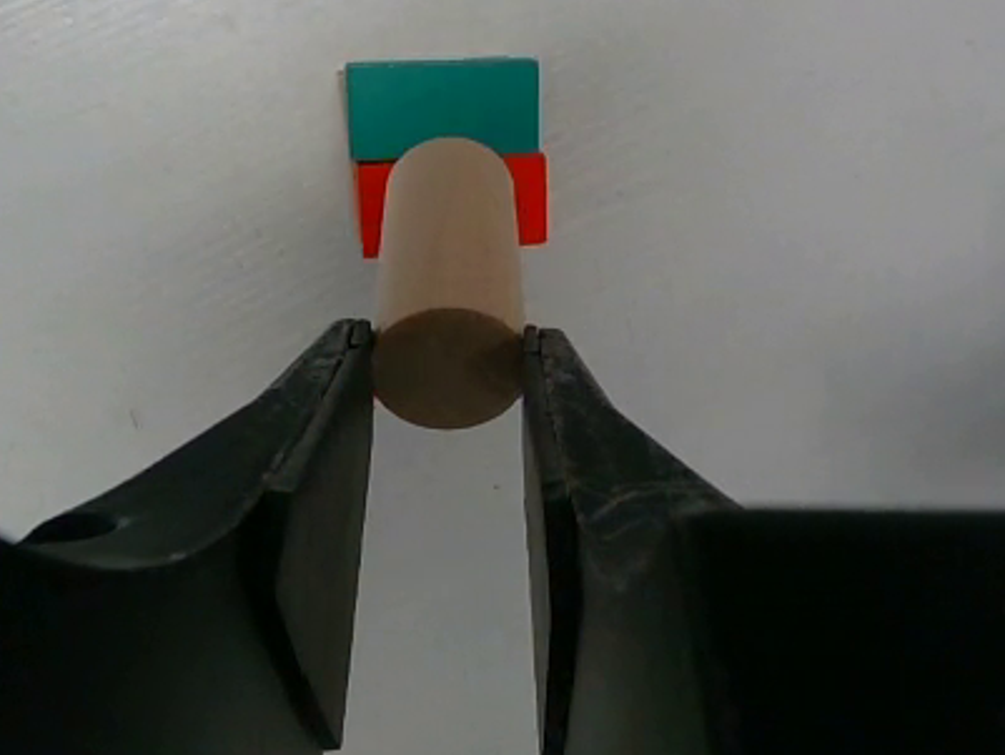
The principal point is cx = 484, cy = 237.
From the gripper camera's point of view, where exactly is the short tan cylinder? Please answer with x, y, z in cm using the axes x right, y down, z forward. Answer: (-0.5, 1.1, 13.7)
